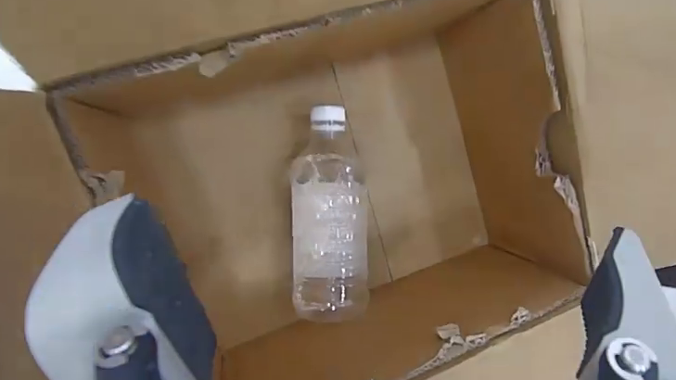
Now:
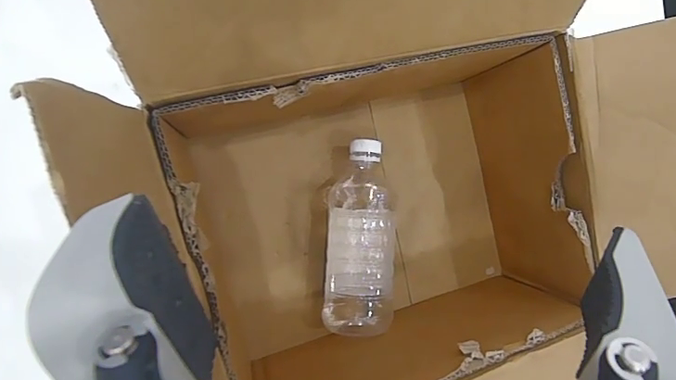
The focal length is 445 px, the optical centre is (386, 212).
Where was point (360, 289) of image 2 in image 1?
[330, 271]
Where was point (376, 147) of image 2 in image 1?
[339, 114]
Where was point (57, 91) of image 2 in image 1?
out of view
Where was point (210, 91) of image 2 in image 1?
[121, 64]
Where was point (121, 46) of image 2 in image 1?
out of view
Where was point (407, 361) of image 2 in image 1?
[384, 346]
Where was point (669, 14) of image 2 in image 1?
out of view
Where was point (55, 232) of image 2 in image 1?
out of view
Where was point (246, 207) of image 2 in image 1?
[204, 187]
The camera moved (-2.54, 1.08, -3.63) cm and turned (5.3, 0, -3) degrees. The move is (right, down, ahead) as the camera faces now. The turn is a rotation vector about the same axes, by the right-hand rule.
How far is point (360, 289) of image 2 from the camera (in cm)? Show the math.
In image 1: (330, 271)
Lens distortion: small
Without the rotation = (330, 271) rotated by (-5.3, 0, 3) degrees = (325, 310)
Disparity in x = 325 − 360 = -35 px
Pixels from centre = 325 − 386 = -61 px
Depth = (focal length × move right − pixels from centre × move ahead) ÷ disparity = (445 × (-2.54) − (-61) × (-3.63)) ÷ (-35) = (-1130.3 − 221.43) ÷ (-35) = -1351.73 ÷ (-35) = 38.6 cm
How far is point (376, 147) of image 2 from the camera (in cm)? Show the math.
In image 1: (339, 114)
Lens distortion: small
Without the rotation = (339, 114) rotated by (-5.3, 0, 3) degrees = (344, 154)
Disparity in x = 344 − 376 = -32 px
Pixels from centre = 344 − 386 = -42 px
Depth = (focal length × move right − pixels from centre × move ahead) ÷ disparity = (445 × (-2.54) − (-42) × (-3.63)) ÷ (-32) = (-1130.3 − 152.46) ÷ (-32) = -1282.76 ÷ (-32) = 40.1 cm
